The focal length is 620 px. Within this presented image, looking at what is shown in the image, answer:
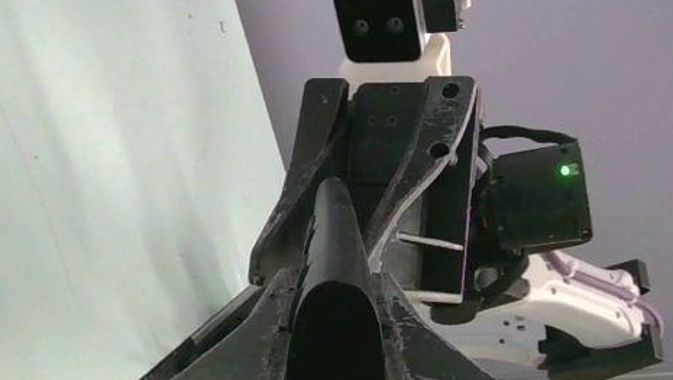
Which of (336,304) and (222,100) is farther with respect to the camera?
(222,100)

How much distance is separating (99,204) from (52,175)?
0.174 ft

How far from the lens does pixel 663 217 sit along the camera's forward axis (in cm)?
80.0

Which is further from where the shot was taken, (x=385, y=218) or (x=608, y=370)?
(x=608, y=370)

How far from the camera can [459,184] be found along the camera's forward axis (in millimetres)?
277

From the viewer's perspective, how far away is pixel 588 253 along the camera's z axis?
0.84 metres

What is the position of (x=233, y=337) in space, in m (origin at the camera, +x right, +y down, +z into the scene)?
(-0.017, 0.024, 0.100)

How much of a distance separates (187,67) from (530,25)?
1.418ft

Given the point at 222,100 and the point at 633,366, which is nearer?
the point at 633,366

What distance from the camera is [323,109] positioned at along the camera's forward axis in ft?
0.97

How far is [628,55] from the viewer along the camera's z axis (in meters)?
0.77

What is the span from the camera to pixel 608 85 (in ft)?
2.57

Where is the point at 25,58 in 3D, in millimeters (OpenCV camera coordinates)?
(-256, -108, 517)

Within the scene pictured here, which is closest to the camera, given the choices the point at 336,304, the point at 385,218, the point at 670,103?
the point at 336,304

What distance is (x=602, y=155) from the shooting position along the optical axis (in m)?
0.81

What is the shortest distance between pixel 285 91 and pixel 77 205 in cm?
44.3

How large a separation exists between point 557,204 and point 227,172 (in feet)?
1.64

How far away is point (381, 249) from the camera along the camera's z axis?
8.86 inches

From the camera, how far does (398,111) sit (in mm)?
298

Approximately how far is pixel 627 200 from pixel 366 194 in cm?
63.5

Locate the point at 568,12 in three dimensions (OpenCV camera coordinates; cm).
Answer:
(29.1, -22.3, 77.8)

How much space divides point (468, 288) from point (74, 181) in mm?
347

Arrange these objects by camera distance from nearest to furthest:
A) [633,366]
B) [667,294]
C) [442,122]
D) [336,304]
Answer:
1. [336,304]
2. [442,122]
3. [633,366]
4. [667,294]
